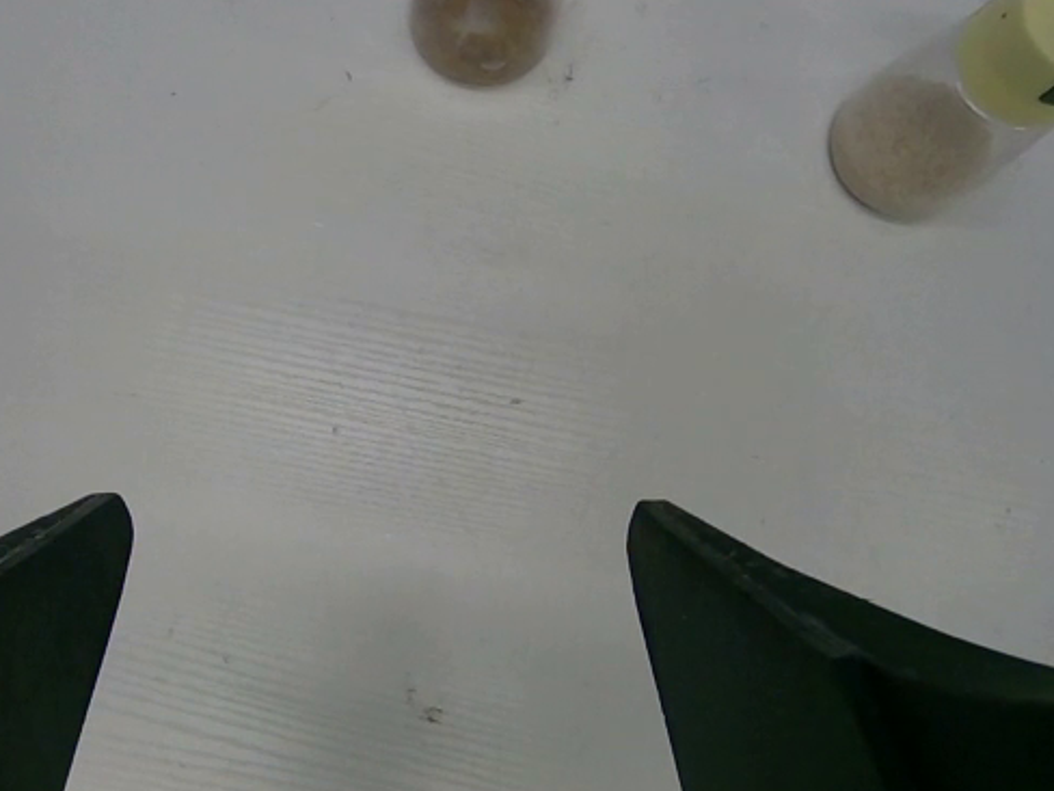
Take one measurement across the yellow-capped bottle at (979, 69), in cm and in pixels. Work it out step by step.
Real size ≈ 4.9 cm
Edges: (951, 28), (1030, 144)
Size in the image = √((1030 - 951)² + (144 - 28)²) = 140 px
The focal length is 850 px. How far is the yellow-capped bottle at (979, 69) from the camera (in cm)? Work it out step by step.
Depth = focal length × real size / size in the image = 850 × 4.9 / 140 = 29.8 cm
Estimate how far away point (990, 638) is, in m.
0.34
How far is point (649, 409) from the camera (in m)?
0.35
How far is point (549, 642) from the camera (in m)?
0.34
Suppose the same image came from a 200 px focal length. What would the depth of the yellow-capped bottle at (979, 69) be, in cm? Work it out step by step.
Depth = focal length × real size / size in the image = 200 × 4.9 / 140 = 7.0 cm
